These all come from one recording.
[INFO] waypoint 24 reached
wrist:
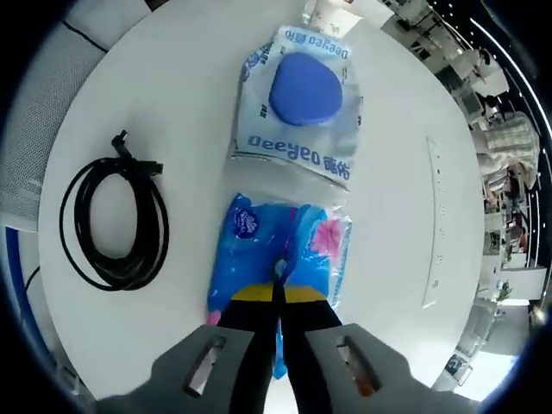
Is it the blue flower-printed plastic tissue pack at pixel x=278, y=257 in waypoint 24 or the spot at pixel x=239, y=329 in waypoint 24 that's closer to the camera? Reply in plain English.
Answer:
In the depth comparison of the blue flower-printed plastic tissue pack at pixel x=278, y=257 in waypoint 24 and the spot at pixel x=239, y=329 in waypoint 24, the closer one is the spot at pixel x=239, y=329 in waypoint 24.
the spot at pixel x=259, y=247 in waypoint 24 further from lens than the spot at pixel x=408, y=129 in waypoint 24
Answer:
no
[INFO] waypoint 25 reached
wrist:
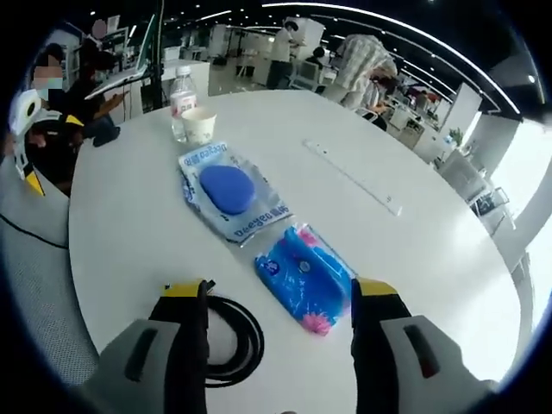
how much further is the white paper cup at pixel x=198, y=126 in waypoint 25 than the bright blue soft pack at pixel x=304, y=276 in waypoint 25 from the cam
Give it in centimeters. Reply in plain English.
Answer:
Depth-wise, the white paper cup at pixel x=198, y=126 in waypoint 25 exceeds the bright blue soft pack at pixel x=304, y=276 in waypoint 25 by 8.6 cm.
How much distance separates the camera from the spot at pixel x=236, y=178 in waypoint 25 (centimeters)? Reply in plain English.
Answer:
The distance between the lens and the spot at pixel x=236, y=178 in waypoint 25 is 29.9 cm.
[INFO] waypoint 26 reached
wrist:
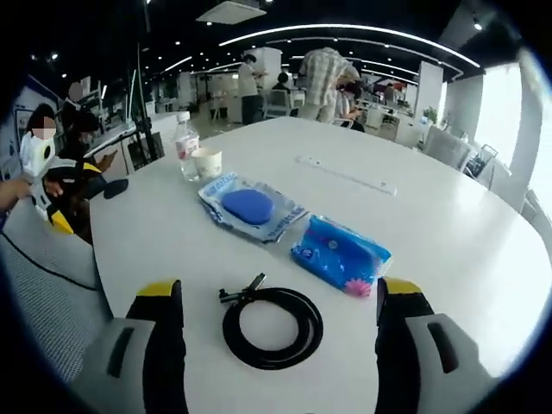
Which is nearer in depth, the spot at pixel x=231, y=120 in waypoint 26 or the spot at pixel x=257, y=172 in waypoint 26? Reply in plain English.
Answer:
Depth-wise, of the spot at pixel x=231, y=120 in waypoint 26 and the spot at pixel x=257, y=172 in waypoint 26, the nearer is the spot at pixel x=257, y=172 in waypoint 26.
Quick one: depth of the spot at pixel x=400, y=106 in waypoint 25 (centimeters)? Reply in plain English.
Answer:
Relative to the camera, the spot at pixel x=400, y=106 in waypoint 25 sits at a depth of 209.0 cm.
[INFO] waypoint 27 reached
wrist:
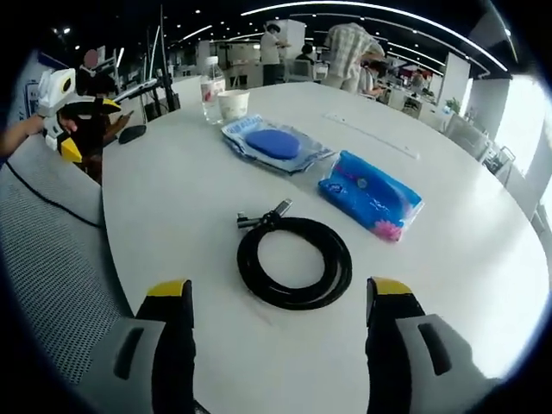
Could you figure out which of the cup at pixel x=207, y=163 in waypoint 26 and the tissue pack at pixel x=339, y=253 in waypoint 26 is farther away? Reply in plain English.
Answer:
For the cup at pixel x=207, y=163 in waypoint 26 versus the tissue pack at pixel x=339, y=253 in waypoint 26, the deeper object is the cup.
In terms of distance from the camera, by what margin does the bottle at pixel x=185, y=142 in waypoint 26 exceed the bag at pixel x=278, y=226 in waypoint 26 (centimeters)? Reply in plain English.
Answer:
From the camera, the bottle at pixel x=185, y=142 in waypoint 26 is more distant than the bag at pixel x=278, y=226 in waypoint 26 by 8.5 cm.
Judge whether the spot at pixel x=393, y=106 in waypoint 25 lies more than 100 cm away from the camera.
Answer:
yes
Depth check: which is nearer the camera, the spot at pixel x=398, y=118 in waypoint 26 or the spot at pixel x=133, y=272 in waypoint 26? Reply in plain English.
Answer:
Between the spot at pixel x=398, y=118 in waypoint 26 and the spot at pixel x=133, y=272 in waypoint 26, the one more in the foreground is the spot at pixel x=133, y=272 in waypoint 26.
